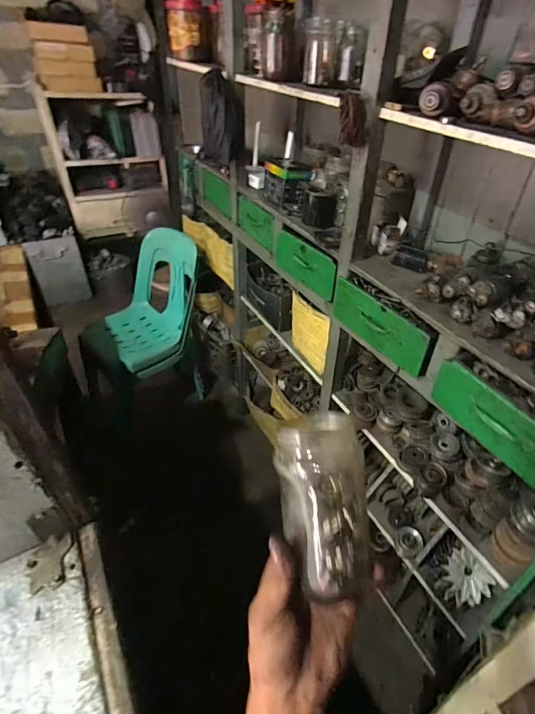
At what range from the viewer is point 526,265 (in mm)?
714

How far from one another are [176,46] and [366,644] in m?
2.190

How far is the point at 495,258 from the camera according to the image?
79.9 cm

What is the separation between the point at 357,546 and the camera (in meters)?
1.363

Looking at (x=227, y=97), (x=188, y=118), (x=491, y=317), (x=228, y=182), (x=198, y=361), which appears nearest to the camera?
(x=491, y=317)

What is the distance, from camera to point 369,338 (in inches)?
33.68

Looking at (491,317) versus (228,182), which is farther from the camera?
(228,182)

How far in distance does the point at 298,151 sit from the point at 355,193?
2.331ft

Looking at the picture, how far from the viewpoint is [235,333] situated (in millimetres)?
1819

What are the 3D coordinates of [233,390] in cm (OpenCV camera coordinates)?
(-15.3, 14.9, 202.0)

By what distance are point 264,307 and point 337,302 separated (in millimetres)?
545

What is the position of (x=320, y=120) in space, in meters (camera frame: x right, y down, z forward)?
(0.193, -0.847, 1.265)

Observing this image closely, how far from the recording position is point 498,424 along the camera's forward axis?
23.42 inches

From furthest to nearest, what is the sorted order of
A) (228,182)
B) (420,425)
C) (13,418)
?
(228,182)
(420,425)
(13,418)

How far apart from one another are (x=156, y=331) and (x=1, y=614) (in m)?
1.422

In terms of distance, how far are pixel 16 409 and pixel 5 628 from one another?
0.310m

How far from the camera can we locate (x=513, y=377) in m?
0.596

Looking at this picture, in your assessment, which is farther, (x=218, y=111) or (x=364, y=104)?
(x=218, y=111)

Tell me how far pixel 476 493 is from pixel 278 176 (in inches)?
38.70

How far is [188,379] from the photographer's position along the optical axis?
2181mm

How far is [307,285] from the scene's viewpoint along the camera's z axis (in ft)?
3.406

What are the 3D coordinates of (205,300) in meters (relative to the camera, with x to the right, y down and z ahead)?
(-0.301, -0.314, 2.038)
